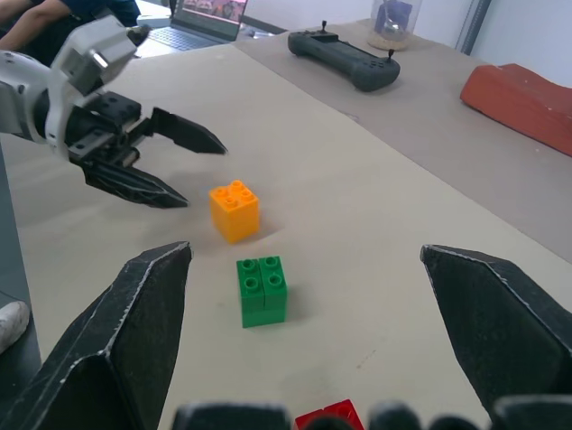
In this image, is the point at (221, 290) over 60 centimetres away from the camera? nope
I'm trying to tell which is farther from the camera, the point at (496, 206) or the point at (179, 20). the point at (179, 20)
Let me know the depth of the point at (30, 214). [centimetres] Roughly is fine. about 32 centimetres
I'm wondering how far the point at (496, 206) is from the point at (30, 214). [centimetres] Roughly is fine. about 44 centimetres
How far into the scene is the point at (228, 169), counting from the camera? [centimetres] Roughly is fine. about 38 centimetres
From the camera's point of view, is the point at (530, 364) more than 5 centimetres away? yep
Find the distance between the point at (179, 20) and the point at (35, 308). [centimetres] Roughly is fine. about 113 centimetres
